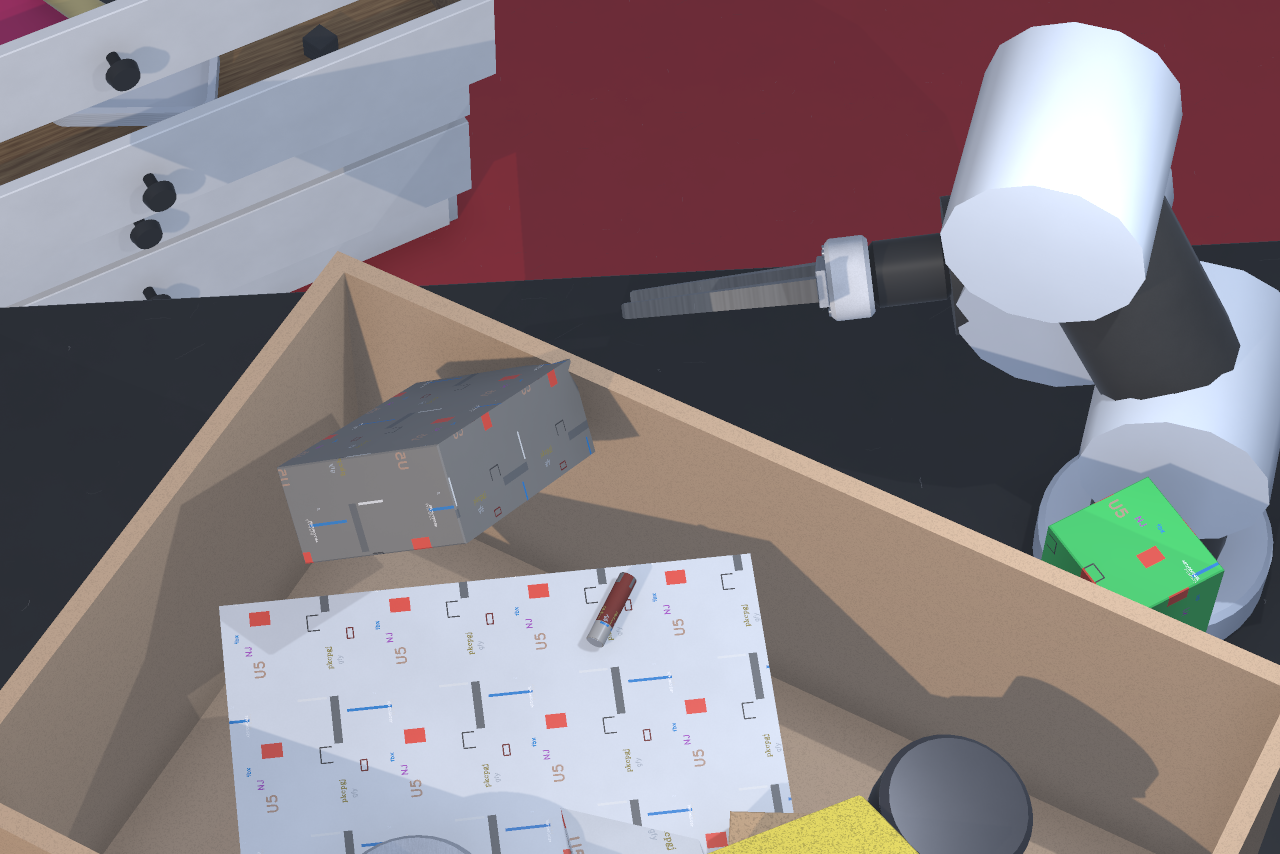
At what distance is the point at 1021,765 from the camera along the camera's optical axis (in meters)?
1.83

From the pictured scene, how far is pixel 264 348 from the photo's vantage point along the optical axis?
1.76 metres

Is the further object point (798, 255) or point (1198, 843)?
point (798, 255)

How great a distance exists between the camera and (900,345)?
2047 mm

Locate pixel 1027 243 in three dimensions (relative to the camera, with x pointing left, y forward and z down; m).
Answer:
(-0.203, 1.652, -0.096)

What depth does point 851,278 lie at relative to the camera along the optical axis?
1.84m

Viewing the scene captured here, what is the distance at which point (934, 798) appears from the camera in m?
1.66

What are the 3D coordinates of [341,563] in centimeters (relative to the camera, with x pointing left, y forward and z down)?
(18.4, 193.8, 8.4)

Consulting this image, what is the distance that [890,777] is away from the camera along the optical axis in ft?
5.46

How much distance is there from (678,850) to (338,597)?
0.23m

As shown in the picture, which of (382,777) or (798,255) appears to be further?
(798,255)

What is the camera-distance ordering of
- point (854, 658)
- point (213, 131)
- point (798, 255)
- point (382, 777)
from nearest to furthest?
point (382, 777) < point (854, 658) < point (213, 131) < point (798, 255)

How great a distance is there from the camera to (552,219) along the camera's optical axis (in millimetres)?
2999

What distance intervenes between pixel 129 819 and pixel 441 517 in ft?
1.06

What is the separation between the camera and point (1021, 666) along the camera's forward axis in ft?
5.75

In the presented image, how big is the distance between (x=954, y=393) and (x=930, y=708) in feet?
0.88

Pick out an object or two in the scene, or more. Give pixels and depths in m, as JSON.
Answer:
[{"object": "battery", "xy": [611, 609], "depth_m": 1.735}]

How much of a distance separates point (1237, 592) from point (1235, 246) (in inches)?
11.86
